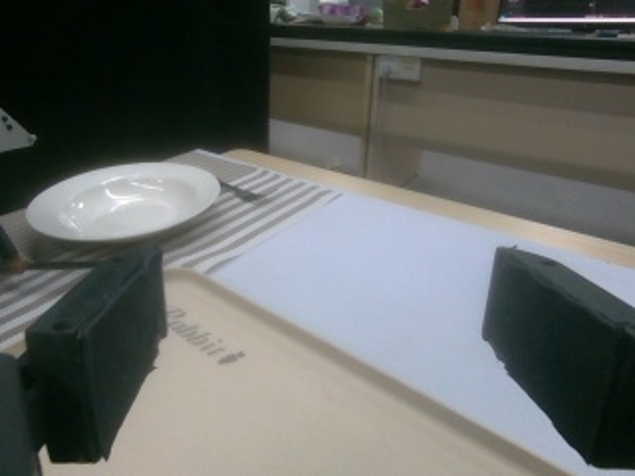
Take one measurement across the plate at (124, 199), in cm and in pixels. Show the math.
True span ≈ 20.5 cm
Edge pixels: (27, 217), (220, 189)
Apparent span = √((220 - 27)² + (217 - 189)²) = 195 px
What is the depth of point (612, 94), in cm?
96.3
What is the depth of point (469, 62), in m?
1.12
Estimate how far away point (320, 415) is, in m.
0.27
